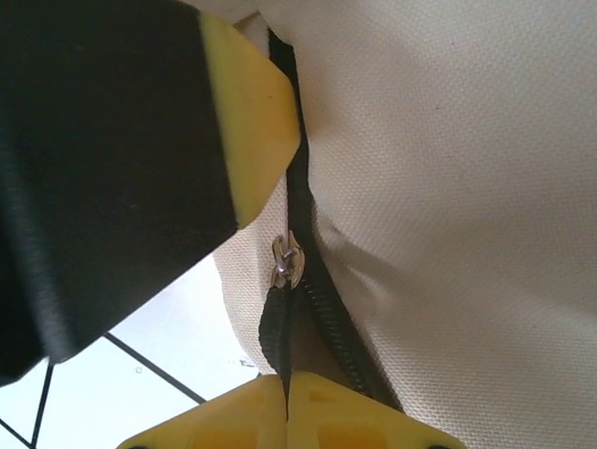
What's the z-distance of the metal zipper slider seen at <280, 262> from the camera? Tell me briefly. Roughly 13.8cm.
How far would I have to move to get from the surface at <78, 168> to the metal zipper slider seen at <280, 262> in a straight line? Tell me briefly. Looks like 8.4cm.
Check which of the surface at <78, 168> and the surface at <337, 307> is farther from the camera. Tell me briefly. The surface at <337, 307> is further.
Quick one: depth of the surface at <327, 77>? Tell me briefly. Close to 13.3cm.
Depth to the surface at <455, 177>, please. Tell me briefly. Roughly 12.8cm from the viewpoint.
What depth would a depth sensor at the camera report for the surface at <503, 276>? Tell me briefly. 13.1cm or so.
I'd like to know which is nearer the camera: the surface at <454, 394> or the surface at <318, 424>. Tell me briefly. The surface at <318, 424> is nearer.
